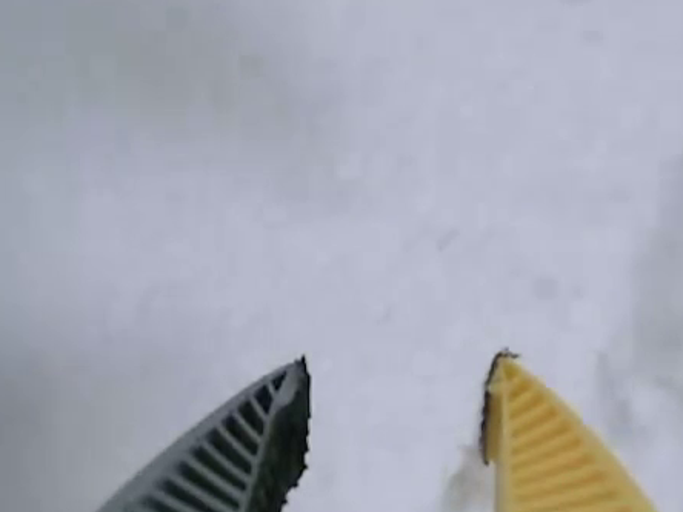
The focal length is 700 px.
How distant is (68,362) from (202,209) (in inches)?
2.29

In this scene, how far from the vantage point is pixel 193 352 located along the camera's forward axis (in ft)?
0.643

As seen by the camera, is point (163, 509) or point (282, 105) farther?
point (282, 105)

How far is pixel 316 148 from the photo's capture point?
0.184 meters

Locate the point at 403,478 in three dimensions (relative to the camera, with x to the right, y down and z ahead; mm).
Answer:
(19, 66, 205)

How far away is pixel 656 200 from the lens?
18.7 centimetres

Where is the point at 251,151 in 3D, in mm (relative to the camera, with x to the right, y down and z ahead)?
(-24, -27, 184)

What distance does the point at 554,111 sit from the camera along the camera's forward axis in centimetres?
18.2

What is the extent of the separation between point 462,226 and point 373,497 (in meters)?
0.085

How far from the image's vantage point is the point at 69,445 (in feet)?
0.661

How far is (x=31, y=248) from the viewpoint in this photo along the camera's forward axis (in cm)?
18.9

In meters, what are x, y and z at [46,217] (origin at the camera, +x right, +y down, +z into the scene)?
(-0.078, -0.010, 0.187)

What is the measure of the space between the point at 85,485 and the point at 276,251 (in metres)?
0.090

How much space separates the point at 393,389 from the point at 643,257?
0.258 feet

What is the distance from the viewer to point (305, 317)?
194 millimetres

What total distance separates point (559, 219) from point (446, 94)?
46mm

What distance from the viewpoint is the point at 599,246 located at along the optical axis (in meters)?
0.190

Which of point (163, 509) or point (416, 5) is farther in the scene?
point (416, 5)

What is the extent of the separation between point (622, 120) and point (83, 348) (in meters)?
0.158

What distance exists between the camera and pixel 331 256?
0.625 ft

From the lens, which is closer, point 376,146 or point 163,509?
point 163,509
